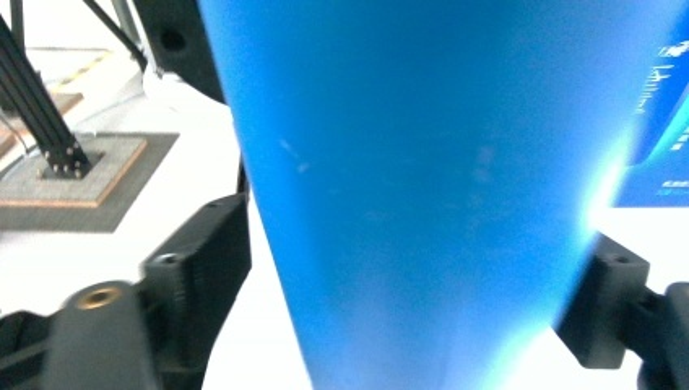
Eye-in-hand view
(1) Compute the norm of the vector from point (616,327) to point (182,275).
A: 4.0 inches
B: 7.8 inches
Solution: A
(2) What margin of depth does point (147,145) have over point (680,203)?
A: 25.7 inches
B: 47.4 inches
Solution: B
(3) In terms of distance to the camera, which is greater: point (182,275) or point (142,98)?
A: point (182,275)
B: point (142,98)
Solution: B
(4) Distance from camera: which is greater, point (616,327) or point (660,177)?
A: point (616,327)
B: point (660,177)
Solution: B
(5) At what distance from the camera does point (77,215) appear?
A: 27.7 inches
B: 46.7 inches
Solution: B
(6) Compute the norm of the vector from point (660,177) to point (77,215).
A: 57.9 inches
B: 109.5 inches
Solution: A
